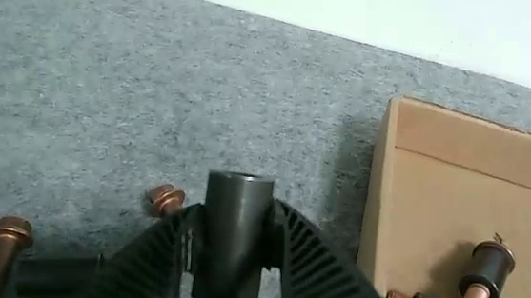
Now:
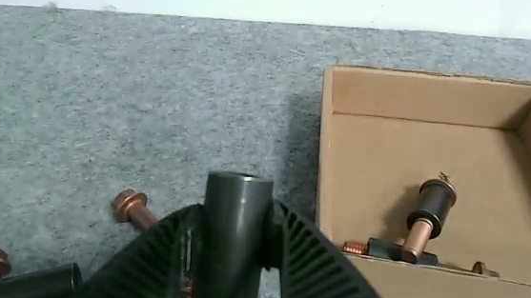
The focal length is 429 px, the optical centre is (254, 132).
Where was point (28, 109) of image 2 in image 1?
[75, 75]
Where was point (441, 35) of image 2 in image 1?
[508, 84]
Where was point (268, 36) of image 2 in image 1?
[328, 49]
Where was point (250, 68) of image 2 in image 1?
[305, 78]
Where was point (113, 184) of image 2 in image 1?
[151, 173]
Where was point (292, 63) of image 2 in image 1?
[349, 82]
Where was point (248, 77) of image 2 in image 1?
[302, 88]
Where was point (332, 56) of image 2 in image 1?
[391, 83]
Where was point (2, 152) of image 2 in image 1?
[42, 116]
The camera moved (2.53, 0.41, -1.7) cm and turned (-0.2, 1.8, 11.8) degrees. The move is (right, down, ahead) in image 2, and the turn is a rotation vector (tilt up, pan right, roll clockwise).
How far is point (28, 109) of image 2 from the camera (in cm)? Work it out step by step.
Match in image 1: (75, 75)
Lens distortion: small
Without the rotation = (75, 75) rotated by (0.2, -1.8, -11.8) degrees = (51, 112)
Disparity in x = 51 - 28 = 23 px
Pixels from centre = 51 - 254 = -203 px
Depth = (focal length · move right - pixels from centre · move ahead) / disparity = (429 · 2.53 - (-203) · (-1.7)) / 23 = (1085.37 - 345.1) / 23 = 740.27 / 23 = 32.2 cm
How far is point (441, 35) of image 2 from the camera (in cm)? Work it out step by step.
Match in image 1: (508, 84)
Lens distortion: small
Without the rotation = (508, 84) rotated by (0.2, -1.8, -11.8) degrees = (475, 35)
Disparity in x = 475 - 441 = 34 px
Pixels from centre = 475 - 254 = 221 px
Depth = (focal length · move right - pixels from centre · move ahead) / disparity = (429 · 2.53 - 221 · (-1.7)) / 34 = (1085.37 - (-375.7)) / 34 = 1461.07 / 34 = 43.0 cm
